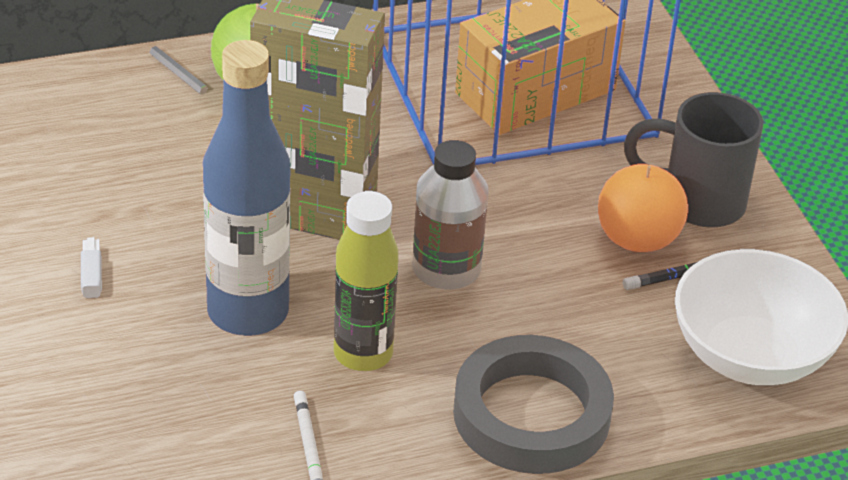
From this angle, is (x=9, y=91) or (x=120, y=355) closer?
(x=120, y=355)

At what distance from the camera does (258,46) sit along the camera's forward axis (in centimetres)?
136.5

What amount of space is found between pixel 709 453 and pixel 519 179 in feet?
1.01

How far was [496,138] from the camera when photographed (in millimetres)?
1630

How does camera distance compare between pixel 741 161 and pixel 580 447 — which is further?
pixel 741 161

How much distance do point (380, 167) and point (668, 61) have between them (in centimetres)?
24.2

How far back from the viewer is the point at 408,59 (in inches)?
65.80

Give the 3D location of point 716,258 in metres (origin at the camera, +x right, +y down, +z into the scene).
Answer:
(0.214, 0.014, 1.512)

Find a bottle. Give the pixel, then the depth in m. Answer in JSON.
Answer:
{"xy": [246, 202], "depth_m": 1.405}

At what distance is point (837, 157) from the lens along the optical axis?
299.9 cm

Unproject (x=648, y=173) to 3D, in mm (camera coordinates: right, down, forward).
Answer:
(167, -50, 1544)

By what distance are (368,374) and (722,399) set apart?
251 millimetres

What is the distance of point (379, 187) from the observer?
161.9 centimetres

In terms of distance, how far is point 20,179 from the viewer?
160.5 centimetres

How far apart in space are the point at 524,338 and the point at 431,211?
0.11m

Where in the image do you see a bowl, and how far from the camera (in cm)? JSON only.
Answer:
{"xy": [760, 316], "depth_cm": 152.4}

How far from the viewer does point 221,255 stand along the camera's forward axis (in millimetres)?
1444

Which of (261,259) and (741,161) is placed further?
(741,161)

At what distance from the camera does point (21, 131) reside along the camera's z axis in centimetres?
164.8
